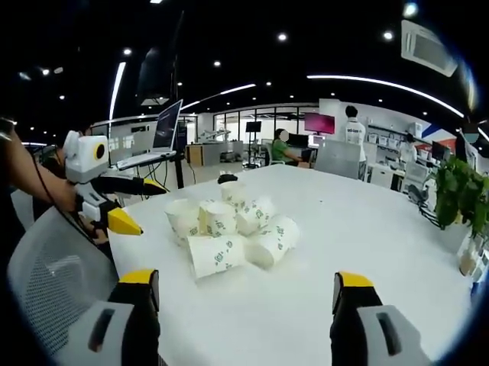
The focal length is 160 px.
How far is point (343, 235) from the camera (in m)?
0.34
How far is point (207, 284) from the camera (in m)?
0.22
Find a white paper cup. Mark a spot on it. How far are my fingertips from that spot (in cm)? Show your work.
Where the fingertips would meet: at (258, 262), depth ≈ 12.8 cm
White paper cup: at (221, 224), depth ≈ 28.3 cm
Forward = object depth - fingertip depth = 28.3 - 12.8 = 15.5 cm
Right of the fingertips ≈ -5.3 cm
Down from the fingertips ≈ -0.6 cm
Total distance = √(forward² + right² + down²) = √(15.5² + (-5.3)² + (-0.6)²) = 16.4 cm
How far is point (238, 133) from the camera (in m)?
5.34
